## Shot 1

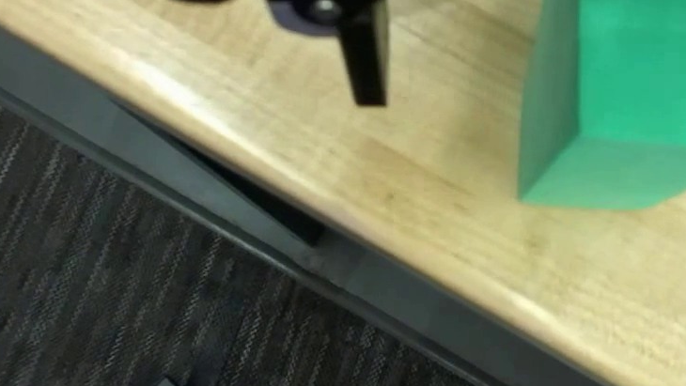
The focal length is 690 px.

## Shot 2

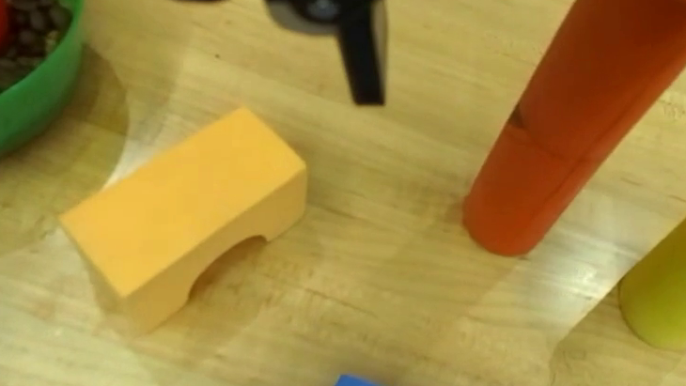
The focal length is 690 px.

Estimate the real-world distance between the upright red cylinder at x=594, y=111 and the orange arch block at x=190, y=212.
Straight line: 16.0 centimeters.

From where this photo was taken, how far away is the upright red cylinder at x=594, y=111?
22.7 centimeters.

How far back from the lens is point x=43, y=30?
The camera is 34.9 centimeters from point x=43, y=30.

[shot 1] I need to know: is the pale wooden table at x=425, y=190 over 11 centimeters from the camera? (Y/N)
Y

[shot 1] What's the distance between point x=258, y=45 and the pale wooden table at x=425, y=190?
That's roughly 7.5 centimeters.

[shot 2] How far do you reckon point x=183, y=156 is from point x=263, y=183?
I'd say 3.5 centimeters.

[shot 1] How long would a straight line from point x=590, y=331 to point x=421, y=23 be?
About 11.8 centimeters, straight-line.

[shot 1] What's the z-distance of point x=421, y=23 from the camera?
Somewhere near 23.5 centimeters.

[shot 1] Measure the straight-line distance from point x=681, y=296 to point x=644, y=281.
They're about 1.3 centimeters apart.

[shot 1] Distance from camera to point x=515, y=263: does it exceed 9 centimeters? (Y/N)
Y

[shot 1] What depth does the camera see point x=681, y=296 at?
21.7 centimeters from the camera.

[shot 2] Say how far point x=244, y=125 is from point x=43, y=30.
About 11.9 centimeters, straight-line.

